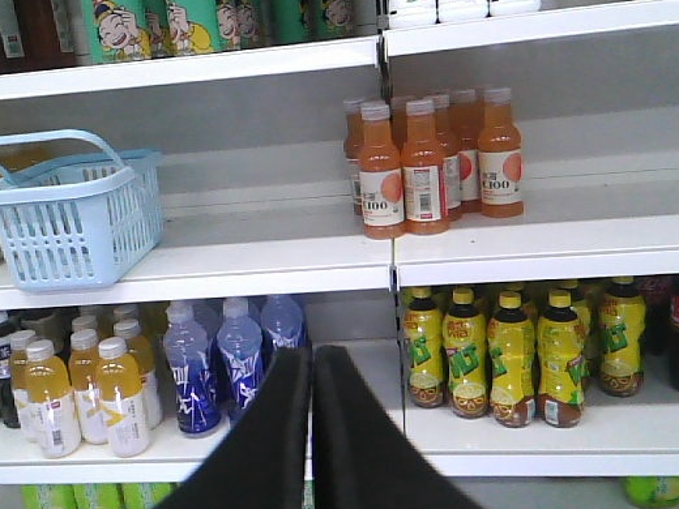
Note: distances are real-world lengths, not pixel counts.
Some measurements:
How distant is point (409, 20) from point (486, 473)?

Approximately 63.3cm.

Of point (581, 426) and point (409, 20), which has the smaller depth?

Point (409, 20).

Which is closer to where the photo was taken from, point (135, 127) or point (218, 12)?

Point (218, 12).

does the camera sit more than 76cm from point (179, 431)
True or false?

True.

